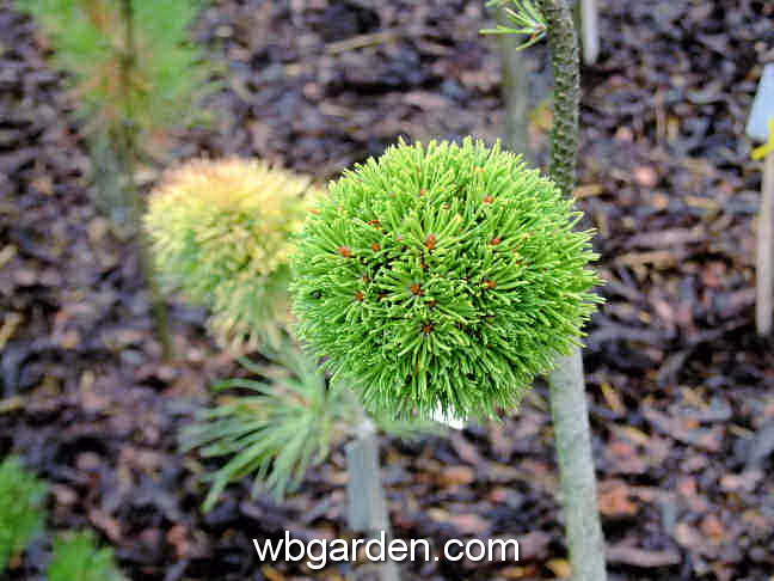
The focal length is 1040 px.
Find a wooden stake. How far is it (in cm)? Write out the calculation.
Position in the image: (765, 252)
Opposite edges: (762, 336), (769, 152)
Apparent size = sqrt((769 - 762)**2 + (336 - 152)**2) = 184 px
True size ~ 11.0 cm
Distance from the camera = focal length * true size / apparent size = 1040 * 11.0 / 184 = 62.2 cm
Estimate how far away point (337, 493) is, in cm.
64.9
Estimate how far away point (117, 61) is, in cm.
57.0
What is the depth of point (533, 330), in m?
0.373
